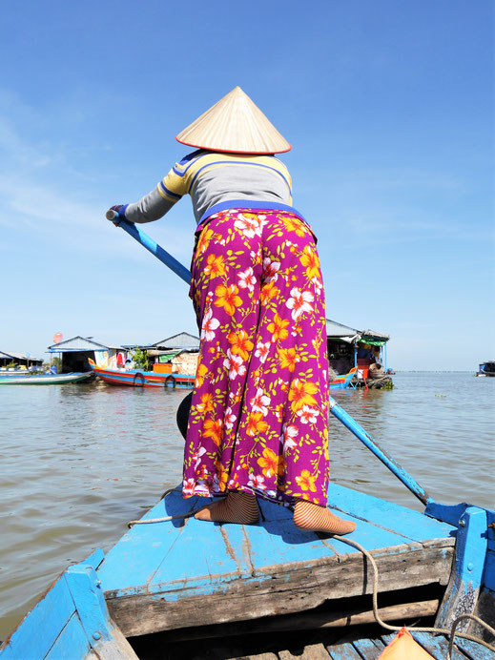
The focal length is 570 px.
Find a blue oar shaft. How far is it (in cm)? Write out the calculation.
Location: (333, 402)
Endpoints: (110, 211), (430, 500)
Size in pixels = √((430 − 110)² + (500 − 211)²) = 431 px
True size ≈ 164.2 cm
Distance from the camera = focal length × true size / size in pixels = 570 × 164.2 / 431 = 217.2 cm
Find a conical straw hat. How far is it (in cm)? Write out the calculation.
Location: (235, 128)
Endpoints: (179, 133), (286, 140)
Size in pixels = √((286 − 179)² + (140 − 133)²) = 107 px
True size ≈ 40.1 cm
Distance from the camera = focal length × true size / size in pixels = 570 × 40.1 / 107 = 213.6 cm
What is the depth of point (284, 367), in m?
1.972
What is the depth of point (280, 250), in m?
2.001
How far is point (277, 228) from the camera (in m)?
2.009
